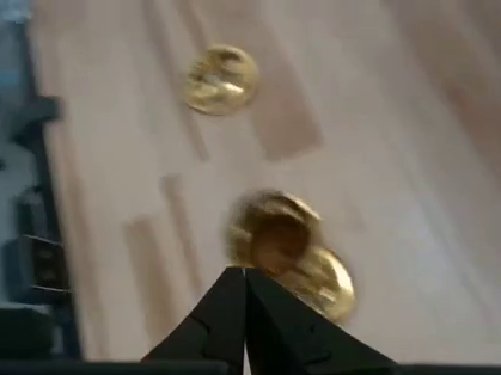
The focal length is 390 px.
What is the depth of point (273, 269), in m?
0.274
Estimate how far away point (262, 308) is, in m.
0.078
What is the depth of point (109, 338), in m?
0.304
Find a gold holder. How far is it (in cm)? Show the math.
Position in the image: (224, 73)
Edge pixels: (188, 74), (256, 87)
Apparent span = sqrt((256 - 188)**2 + (87 - 74)**2) = 69 px
Actual span ~ 6.1 cm
Depth = focal length * actual span / apparent span = 390 * 6.1 / 69 = 34.5 cm
